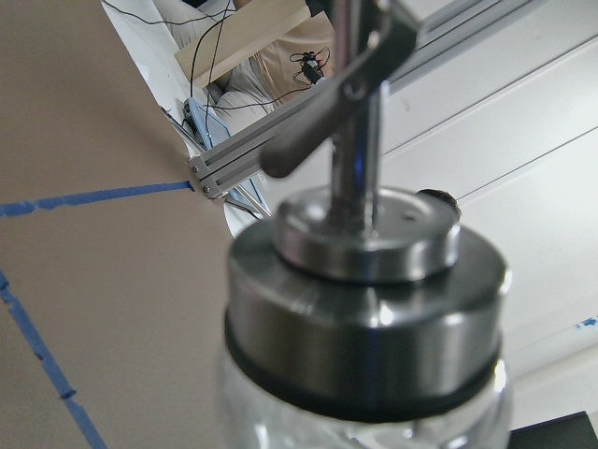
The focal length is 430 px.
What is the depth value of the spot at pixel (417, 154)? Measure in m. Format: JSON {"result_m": 2.433}
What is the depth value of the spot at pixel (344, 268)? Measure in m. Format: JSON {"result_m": 0.179}
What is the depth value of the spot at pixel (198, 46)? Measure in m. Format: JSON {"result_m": 1.234}
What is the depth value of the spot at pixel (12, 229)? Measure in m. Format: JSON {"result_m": 0.293}
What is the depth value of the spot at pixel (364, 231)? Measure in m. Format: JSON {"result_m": 0.188}
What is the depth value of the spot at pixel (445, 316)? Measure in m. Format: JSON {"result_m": 0.174}
